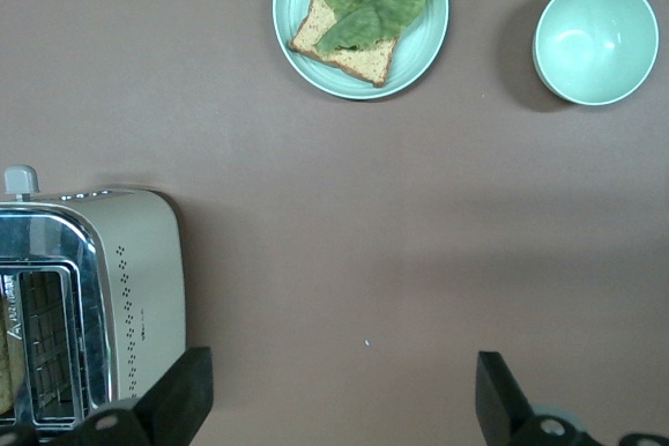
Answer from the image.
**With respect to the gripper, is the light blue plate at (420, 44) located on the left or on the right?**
right

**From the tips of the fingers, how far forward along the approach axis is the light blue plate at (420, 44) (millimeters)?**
380 mm

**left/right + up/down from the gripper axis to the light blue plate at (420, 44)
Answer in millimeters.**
right: 64 mm, up: 219 mm

